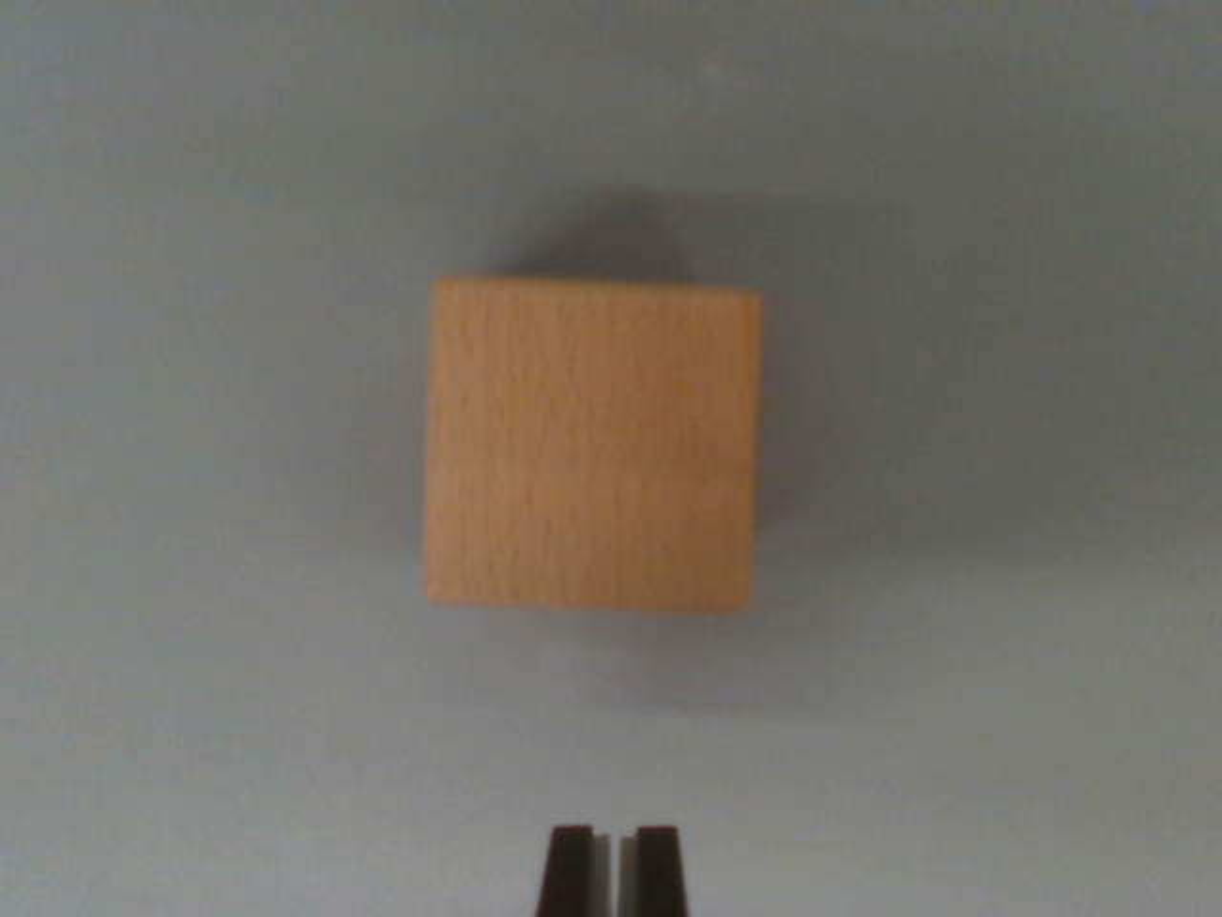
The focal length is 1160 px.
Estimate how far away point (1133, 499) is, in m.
0.203
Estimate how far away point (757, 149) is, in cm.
19.5
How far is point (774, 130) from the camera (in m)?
0.195
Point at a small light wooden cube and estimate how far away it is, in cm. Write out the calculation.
Pixel: (596, 405)
Edge pixels: (428, 439), (754, 449)
Apparent size = √((754 − 428)² + (449 − 439)²) = 326 px
True size ≈ 4.4 cm
Distance from the camera = focal length × true size / apparent size = 1160 × 4.4 / 326 = 15.7 cm
